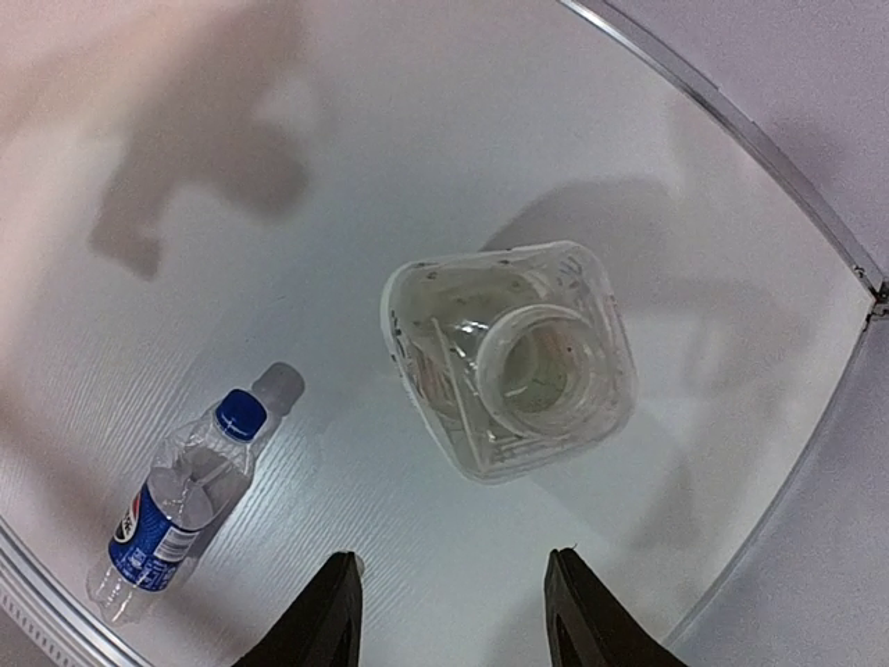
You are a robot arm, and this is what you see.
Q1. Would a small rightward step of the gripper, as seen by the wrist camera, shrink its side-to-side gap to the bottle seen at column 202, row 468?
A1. No.

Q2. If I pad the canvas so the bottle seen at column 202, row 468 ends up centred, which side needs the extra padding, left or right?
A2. Left.

